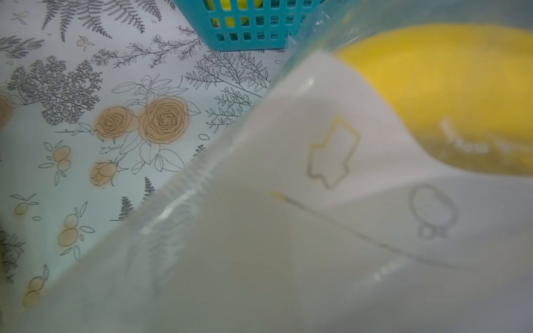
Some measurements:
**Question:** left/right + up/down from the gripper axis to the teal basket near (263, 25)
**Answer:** 1 cm to the left / 12 cm up

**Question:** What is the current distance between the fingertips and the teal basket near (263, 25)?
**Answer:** about 17 cm

